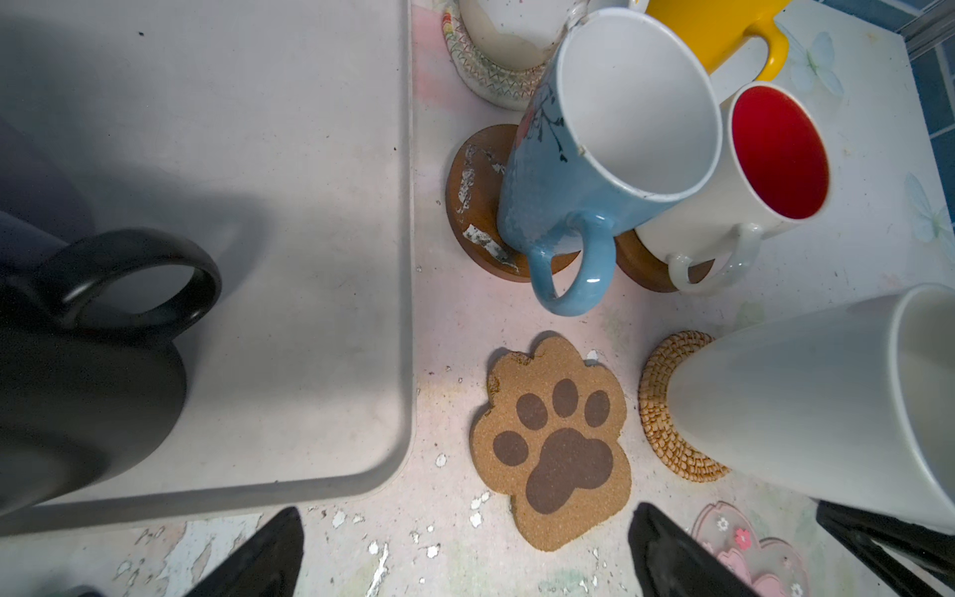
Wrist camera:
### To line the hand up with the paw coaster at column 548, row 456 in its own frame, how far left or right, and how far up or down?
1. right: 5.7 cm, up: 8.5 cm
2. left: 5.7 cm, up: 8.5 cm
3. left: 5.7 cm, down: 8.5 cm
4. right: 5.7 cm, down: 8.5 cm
4.

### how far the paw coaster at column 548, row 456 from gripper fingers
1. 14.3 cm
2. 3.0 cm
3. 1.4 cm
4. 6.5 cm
1.

